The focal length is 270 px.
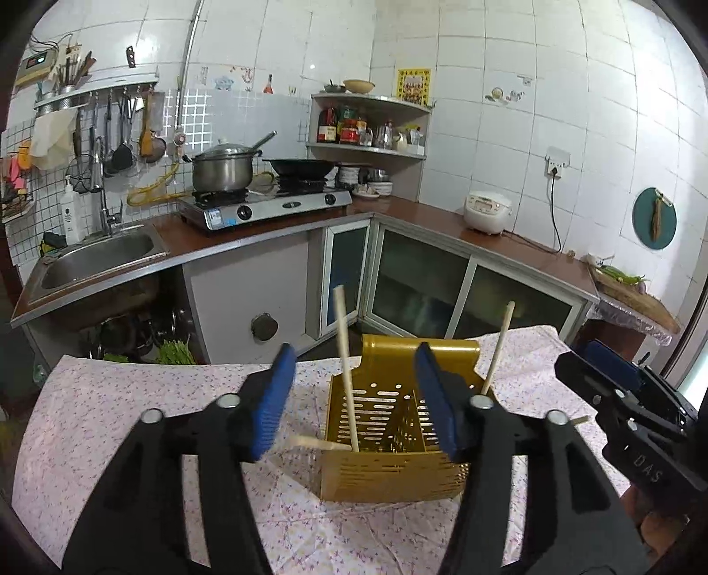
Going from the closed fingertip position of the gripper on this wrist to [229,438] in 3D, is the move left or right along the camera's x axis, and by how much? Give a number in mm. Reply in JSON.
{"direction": "left", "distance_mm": 33}

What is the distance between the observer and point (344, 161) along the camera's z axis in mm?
1650

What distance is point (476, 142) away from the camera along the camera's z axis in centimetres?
134.3

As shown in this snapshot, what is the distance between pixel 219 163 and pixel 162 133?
42.6 centimetres

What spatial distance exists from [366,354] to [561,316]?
1.034 metres

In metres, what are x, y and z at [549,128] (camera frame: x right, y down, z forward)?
(1.072, -0.842, 1.027)

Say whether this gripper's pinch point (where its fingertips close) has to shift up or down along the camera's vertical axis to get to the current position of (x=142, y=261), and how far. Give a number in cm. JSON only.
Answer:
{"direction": "up", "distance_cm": 9.3}

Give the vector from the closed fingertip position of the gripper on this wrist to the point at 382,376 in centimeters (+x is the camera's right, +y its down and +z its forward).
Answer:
(2.5, 4.5, 9.1)

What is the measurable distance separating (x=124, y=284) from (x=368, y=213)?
1.069 metres

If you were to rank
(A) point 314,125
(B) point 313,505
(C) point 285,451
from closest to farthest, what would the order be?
(B) point 313,505
(C) point 285,451
(A) point 314,125

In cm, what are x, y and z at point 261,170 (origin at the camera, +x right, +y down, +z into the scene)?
(-49.7, -59.7, 132.7)

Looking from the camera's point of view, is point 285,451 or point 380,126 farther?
point 380,126

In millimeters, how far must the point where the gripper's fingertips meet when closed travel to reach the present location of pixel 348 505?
209

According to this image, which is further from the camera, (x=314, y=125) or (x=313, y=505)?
(x=314, y=125)

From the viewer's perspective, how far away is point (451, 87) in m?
1.300

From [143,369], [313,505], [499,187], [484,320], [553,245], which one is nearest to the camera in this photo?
[313,505]

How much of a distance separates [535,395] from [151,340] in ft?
4.667

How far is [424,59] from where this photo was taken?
131.4 cm

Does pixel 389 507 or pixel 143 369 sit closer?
pixel 389 507

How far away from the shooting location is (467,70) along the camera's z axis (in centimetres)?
118.3

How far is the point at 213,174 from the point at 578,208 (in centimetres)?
173.2

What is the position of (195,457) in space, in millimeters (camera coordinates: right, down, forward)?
(-177, 196, 220)

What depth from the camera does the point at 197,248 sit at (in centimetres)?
70.1

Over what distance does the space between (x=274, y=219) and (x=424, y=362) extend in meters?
0.968

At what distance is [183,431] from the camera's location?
62 mm

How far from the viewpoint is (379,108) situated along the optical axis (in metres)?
1.466

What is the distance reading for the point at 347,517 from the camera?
0.646ft
